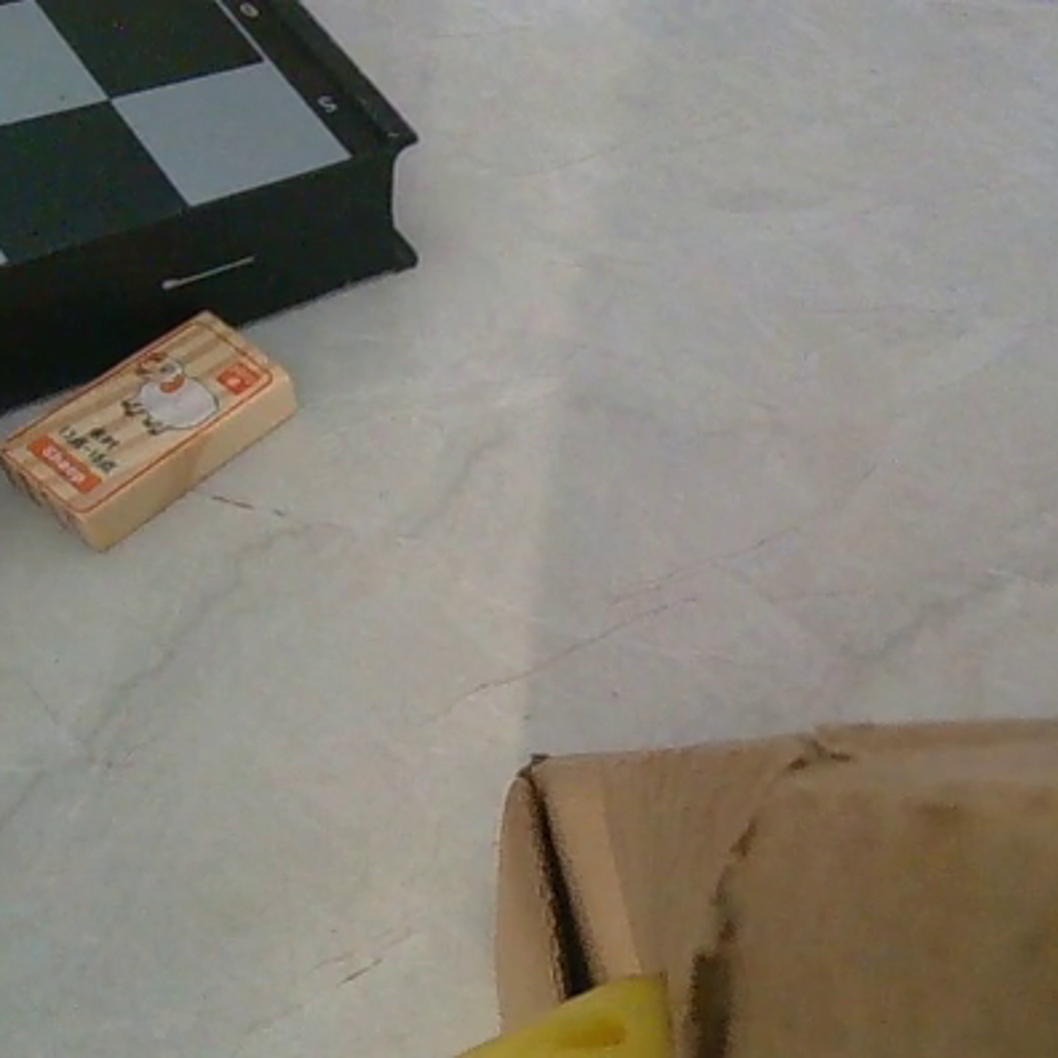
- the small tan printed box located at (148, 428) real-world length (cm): 6.0
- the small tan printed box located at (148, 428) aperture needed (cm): 3.2
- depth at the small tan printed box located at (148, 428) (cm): 23.7
